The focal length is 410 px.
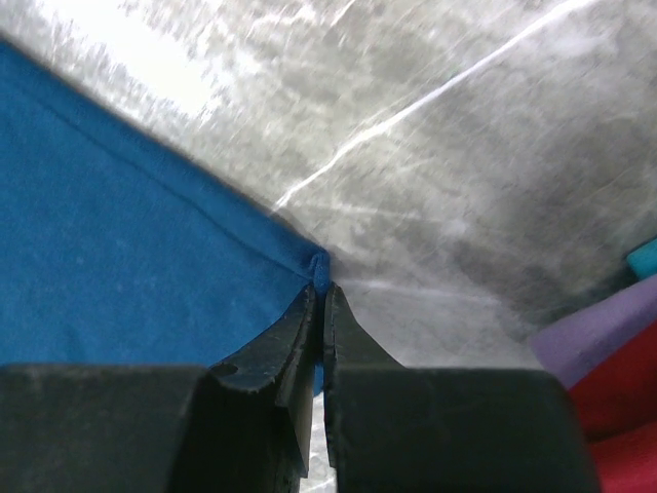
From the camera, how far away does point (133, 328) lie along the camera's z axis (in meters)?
0.169

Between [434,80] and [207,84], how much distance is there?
0.215 feet

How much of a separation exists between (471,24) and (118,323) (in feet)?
0.552

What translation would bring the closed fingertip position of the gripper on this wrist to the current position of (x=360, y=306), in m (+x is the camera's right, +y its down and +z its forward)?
(0.015, 0.005, 0.004)

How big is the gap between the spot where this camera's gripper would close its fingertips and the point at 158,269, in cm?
6.3

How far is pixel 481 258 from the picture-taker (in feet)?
0.453

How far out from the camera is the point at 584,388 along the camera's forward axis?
110 mm

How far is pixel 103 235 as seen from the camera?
5.79 inches

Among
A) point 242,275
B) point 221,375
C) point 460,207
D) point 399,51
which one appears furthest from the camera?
point 242,275

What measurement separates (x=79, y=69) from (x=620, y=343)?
0.177 metres

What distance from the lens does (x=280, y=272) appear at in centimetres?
14.8

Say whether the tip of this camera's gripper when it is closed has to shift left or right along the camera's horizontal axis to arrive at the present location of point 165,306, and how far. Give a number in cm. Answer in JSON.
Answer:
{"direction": "left", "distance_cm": 6.3}

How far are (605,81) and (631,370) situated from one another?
7.6 cm

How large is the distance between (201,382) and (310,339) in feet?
0.221

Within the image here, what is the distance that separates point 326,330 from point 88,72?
0.104 meters

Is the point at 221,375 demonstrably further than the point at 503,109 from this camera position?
No

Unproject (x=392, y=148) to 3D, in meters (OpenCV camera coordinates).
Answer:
(0.017, -0.029, 0.122)

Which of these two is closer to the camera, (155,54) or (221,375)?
(221,375)

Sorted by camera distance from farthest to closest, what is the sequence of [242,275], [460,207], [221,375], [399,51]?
[242,275]
[460,207]
[399,51]
[221,375]

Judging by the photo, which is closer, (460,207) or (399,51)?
(399,51)

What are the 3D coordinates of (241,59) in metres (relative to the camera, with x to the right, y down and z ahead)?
(-0.027, -0.052, 0.114)

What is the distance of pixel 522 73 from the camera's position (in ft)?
0.356

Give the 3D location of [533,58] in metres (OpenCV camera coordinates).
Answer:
(0.052, -0.050, 0.106)

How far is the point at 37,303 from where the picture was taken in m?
0.168

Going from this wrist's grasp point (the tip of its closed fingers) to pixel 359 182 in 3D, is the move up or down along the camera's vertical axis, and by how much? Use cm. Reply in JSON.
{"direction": "up", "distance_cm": 3.8}

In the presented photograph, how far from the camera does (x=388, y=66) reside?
4.37 inches

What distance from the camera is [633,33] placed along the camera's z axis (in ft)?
0.333
